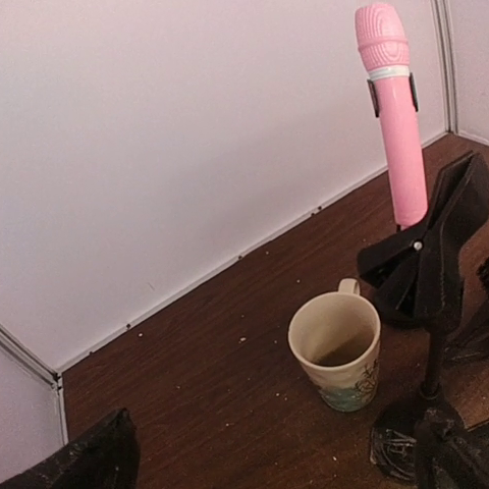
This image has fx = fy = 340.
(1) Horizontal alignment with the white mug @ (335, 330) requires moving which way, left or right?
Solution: Right.
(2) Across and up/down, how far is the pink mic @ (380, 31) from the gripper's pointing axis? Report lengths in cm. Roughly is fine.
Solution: In the tool frame, pointing the fingers straight at the pink mic @ (380, 31) calls for a shift of 9 centimeters to the right and 16 centimeters up.
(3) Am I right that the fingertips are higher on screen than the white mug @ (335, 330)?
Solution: No.
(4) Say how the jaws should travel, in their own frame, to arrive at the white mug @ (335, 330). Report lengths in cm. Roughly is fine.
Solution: The TCP reaches the white mug @ (335, 330) after a tool-frame translation of 7 centimeters to the right, 15 centimeters down and 25 centimeters forward.
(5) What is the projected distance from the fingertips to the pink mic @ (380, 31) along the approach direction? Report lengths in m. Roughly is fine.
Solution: 0.23 meters in the pointing direction.
